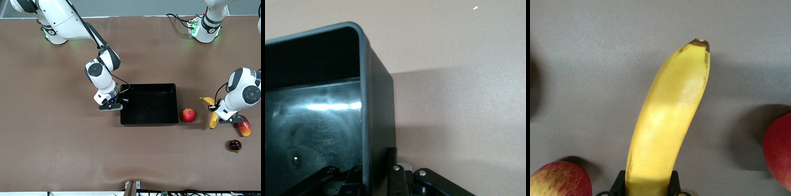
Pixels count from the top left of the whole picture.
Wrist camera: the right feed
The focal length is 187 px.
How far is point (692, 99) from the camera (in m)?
0.124
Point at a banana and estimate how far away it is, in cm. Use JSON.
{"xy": [667, 115], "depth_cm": 12.3}
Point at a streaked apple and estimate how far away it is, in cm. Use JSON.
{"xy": [550, 190], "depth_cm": 17.1}
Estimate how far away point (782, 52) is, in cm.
17.9
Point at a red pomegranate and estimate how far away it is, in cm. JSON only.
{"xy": [790, 151], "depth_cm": 14.8}
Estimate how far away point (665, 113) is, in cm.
12.2
